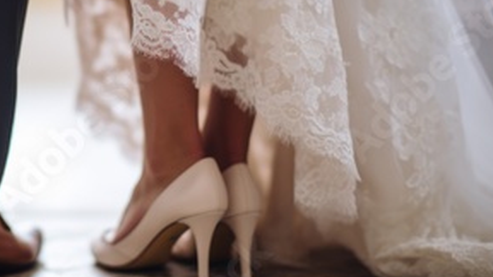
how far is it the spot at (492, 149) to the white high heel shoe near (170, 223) ~51 centimeters
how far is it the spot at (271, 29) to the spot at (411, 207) ~36 centimeters
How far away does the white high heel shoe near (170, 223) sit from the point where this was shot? ~132 centimeters
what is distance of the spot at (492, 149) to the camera ~134 centimeters
